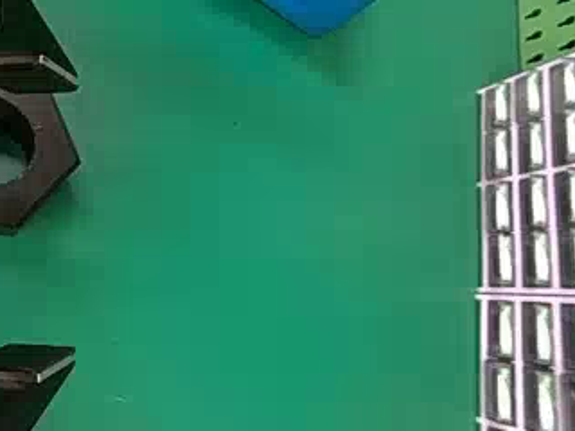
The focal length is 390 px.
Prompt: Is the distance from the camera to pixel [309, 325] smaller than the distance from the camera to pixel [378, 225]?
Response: yes

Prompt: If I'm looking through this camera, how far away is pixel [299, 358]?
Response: 36 cm

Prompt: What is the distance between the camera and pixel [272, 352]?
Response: 34 cm

